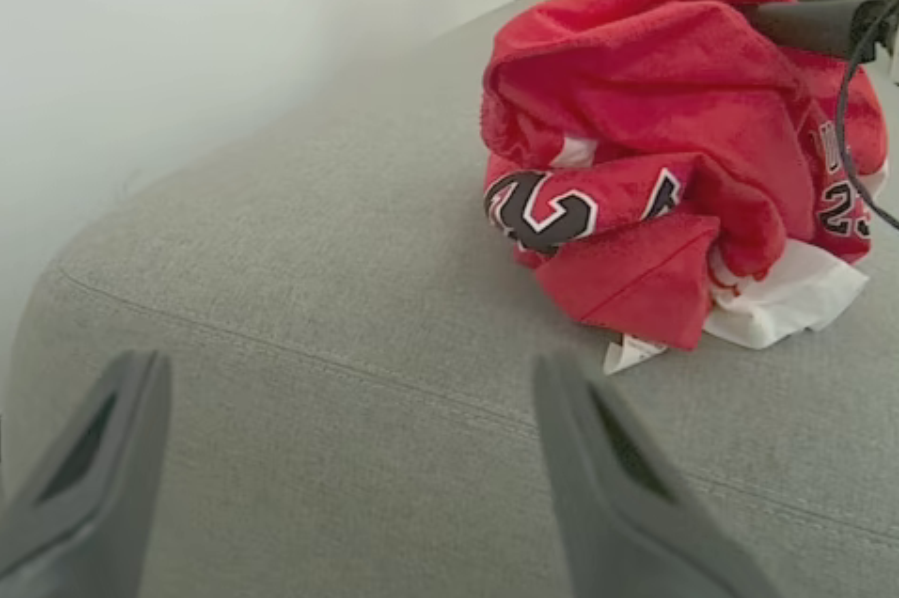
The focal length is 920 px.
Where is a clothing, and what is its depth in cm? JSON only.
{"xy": [683, 219], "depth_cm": 42.6}
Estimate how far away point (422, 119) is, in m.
0.715
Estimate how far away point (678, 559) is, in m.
0.078
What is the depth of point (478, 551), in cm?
44.6
